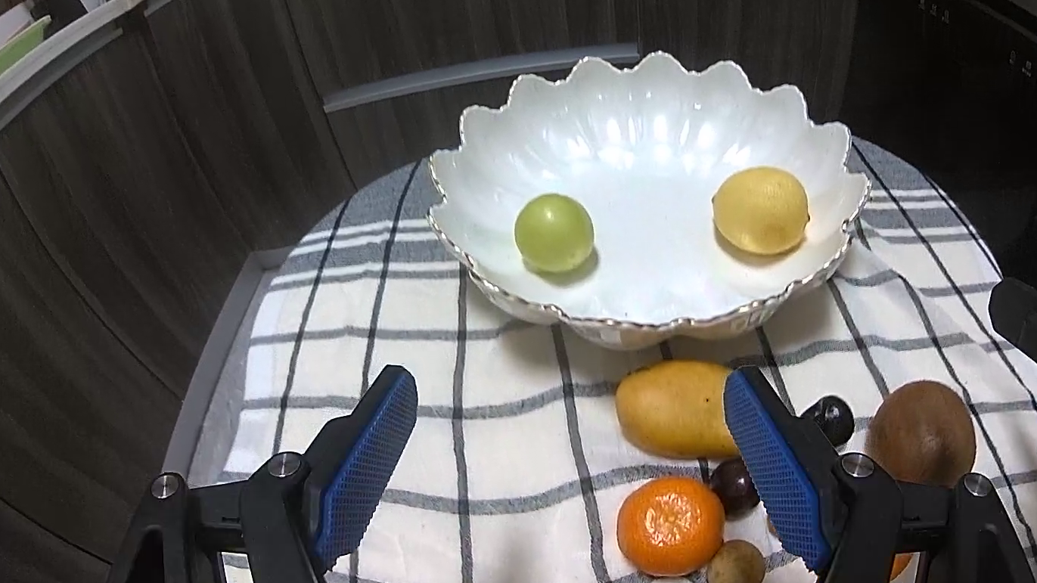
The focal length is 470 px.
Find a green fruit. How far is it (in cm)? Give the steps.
Position in the image: (554, 234)
Edge pixels: (514, 233), (593, 233)
Size in pixels = 593 - 514 = 79 px
Actual size: about 4.7 cm
Depth = focal length * actual size / size in pixels = 470 * 4.7 / 79 = 28.0 cm
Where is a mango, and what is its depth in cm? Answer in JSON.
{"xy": [671, 409], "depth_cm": 19.5}
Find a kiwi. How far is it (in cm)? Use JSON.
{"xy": [922, 434], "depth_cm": 15.1}
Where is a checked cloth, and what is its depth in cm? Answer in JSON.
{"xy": [440, 339], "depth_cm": 27.6}
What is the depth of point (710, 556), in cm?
15.6
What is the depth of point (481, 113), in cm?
34.6
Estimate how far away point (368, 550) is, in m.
0.178
